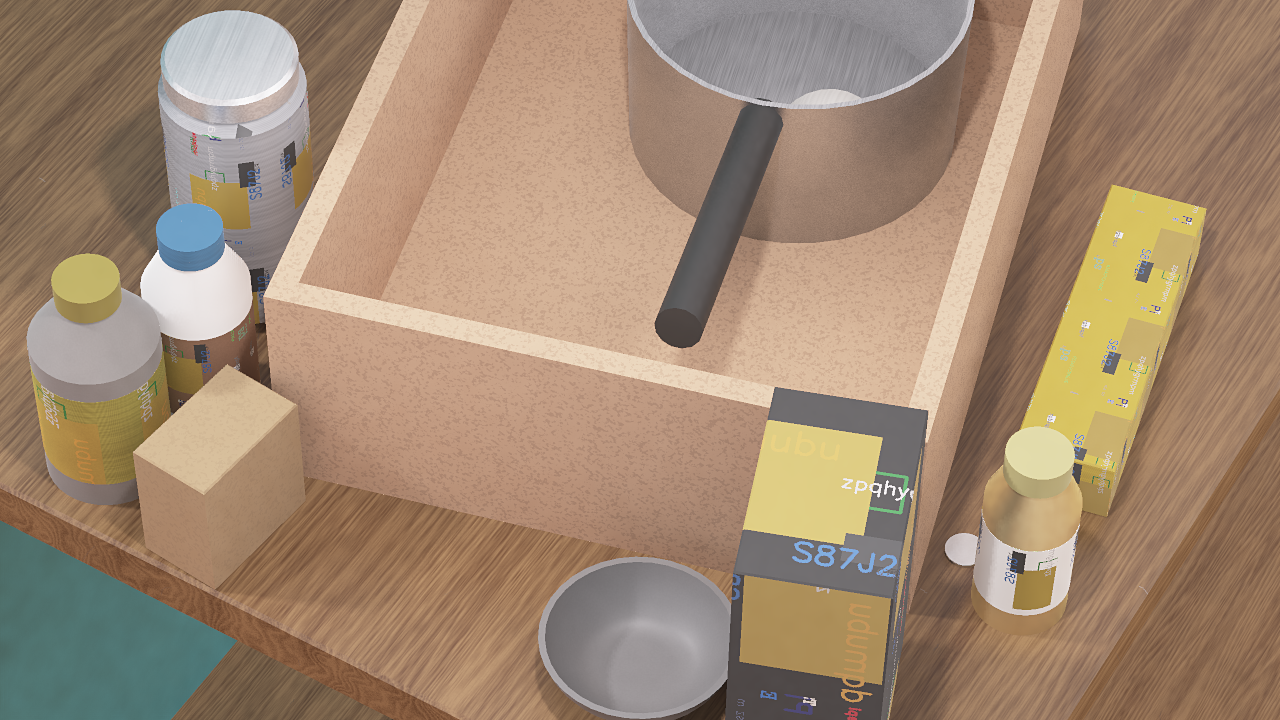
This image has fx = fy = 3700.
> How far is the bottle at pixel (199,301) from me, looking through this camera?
1.67 meters from the camera.
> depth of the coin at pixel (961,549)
I'd estimate 1.69 meters.
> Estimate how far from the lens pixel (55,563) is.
2.36 meters.
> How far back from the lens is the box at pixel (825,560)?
1.48 meters.
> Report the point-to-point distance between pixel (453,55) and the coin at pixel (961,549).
Best guess: 0.36 meters.
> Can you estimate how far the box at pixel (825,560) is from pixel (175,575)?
My estimate is 0.35 meters.
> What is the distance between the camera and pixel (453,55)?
1.83 meters.
